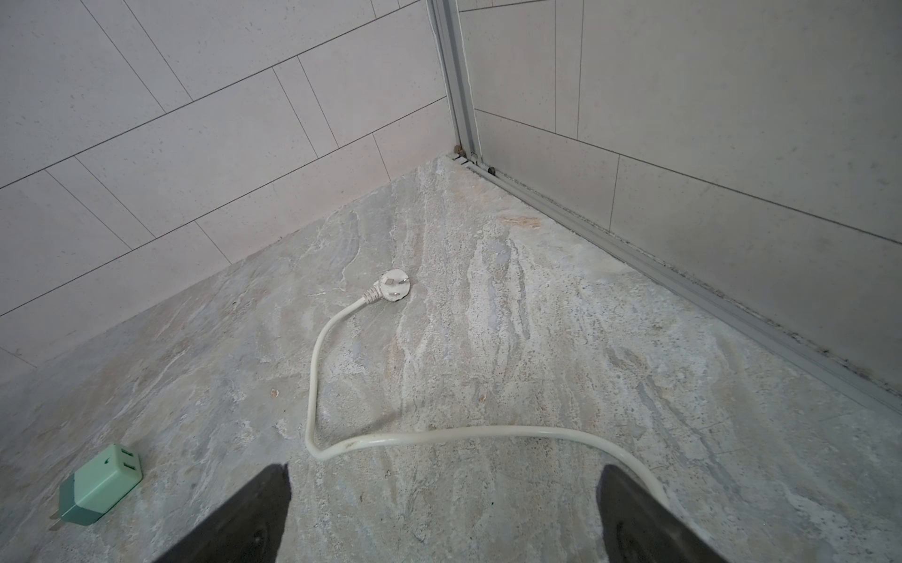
Can you confirm the jaws are lined up with the white plug at x=393, y=288 to within 0.036 m? (yes/no) Answer: no
What depth does the camera see the white plug at x=393, y=288 at? Reply in plain English. Answer: About 0.333 m from the camera.
